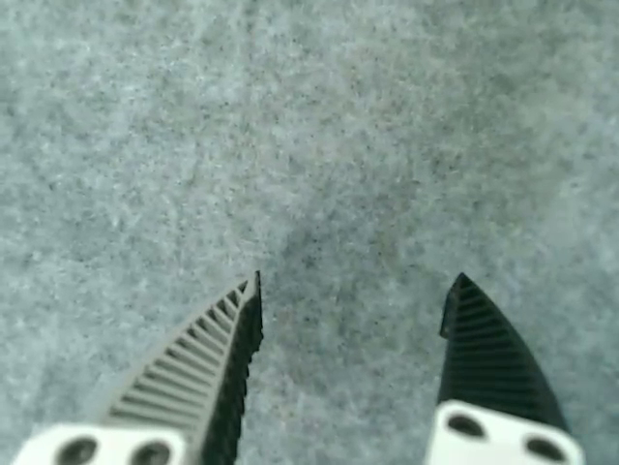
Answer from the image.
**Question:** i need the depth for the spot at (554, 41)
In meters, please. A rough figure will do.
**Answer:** 0.12

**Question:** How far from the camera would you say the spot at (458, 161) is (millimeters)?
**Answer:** 123

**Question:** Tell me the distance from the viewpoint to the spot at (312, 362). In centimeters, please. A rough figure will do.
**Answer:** 13

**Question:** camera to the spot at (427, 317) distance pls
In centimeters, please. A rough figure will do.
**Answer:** 13

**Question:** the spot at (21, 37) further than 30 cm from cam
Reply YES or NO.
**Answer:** NO

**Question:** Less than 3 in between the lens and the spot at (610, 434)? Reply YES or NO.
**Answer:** NO

